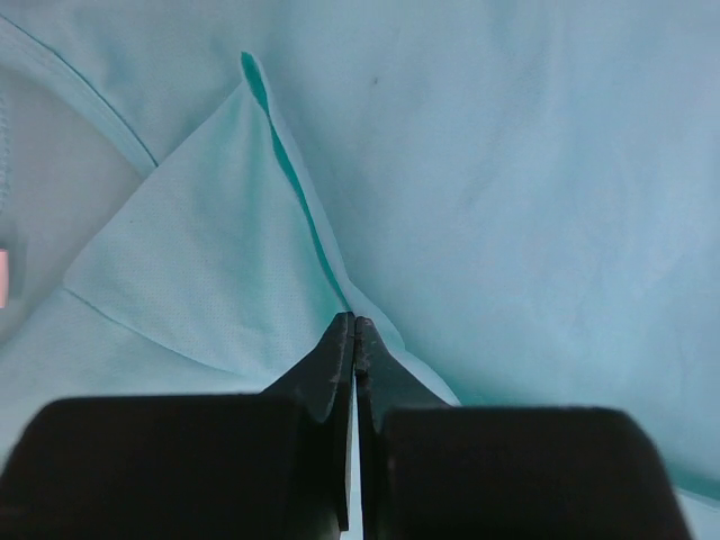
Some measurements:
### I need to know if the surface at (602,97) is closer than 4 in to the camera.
no

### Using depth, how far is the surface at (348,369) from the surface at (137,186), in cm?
Straight line: 14 cm.

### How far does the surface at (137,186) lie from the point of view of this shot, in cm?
About 19 cm from the camera.

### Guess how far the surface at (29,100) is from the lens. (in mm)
I'd say 173 mm.

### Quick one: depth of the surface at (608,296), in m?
Its depth is about 0.25 m.

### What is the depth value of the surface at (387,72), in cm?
The camera is 20 cm from the surface at (387,72).

